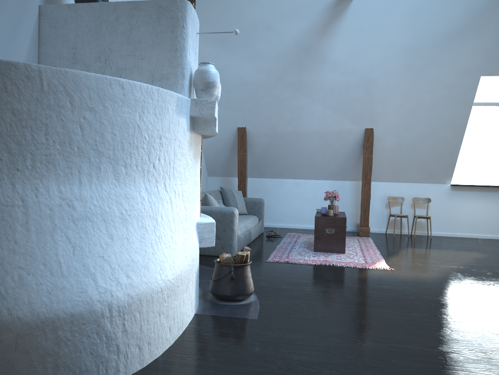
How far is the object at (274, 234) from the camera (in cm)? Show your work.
Edges: (266, 235), (281, 236)
Actual size ≈ 26.1 cm
Size in the image = √((281 − 266)² + (236 − 235)²) = 15 px
Focal length ≈ 430 px
Depth = focal length × actual size / size in the image = 430 × 26.1 / 15 = 748.2 cm
